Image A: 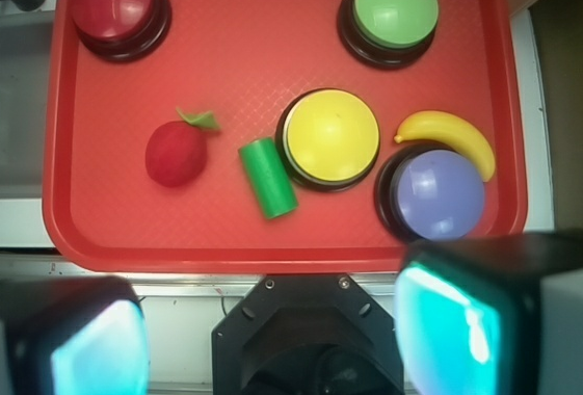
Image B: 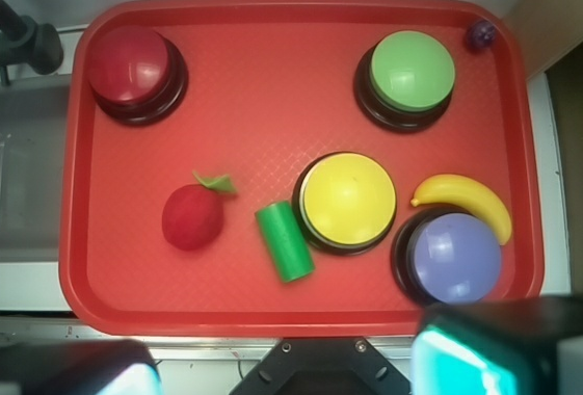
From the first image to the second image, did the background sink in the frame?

yes

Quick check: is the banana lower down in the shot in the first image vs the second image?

no

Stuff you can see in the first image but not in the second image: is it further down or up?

down

